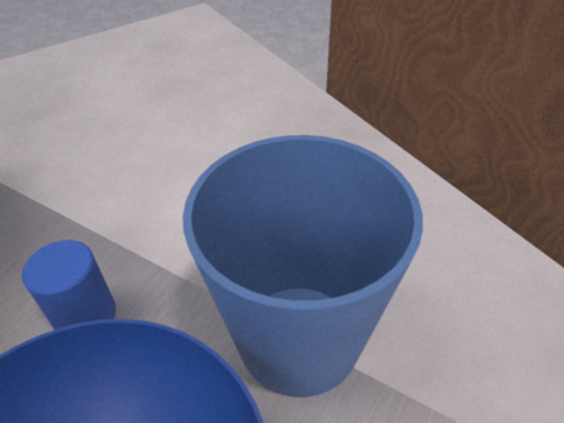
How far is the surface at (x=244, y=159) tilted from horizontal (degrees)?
82 degrees
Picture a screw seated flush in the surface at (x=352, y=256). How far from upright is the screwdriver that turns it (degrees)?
82 degrees
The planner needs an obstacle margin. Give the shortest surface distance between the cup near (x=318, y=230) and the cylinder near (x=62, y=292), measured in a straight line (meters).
0.058 m
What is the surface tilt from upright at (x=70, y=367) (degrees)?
23 degrees
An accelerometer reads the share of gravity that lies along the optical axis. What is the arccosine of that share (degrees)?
44 degrees
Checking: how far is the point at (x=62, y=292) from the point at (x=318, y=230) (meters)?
0.114 m
